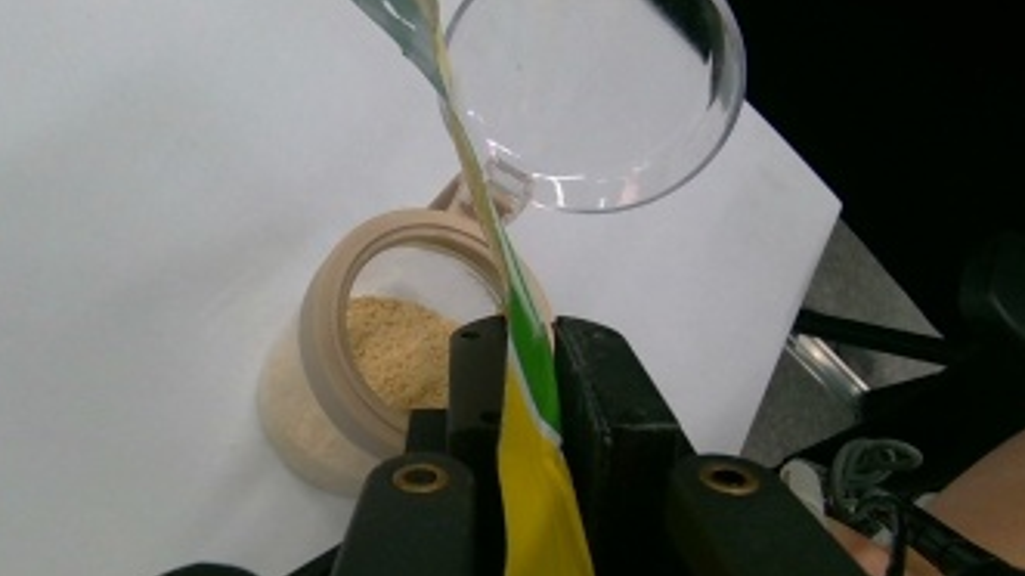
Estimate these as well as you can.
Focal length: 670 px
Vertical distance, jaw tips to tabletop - 6.8 inches
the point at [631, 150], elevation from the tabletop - 5.3 inches
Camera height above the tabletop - 10.5 inches
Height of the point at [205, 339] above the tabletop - 0.0 inches
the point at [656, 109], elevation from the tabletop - 5.8 inches
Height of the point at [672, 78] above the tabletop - 6.2 inches
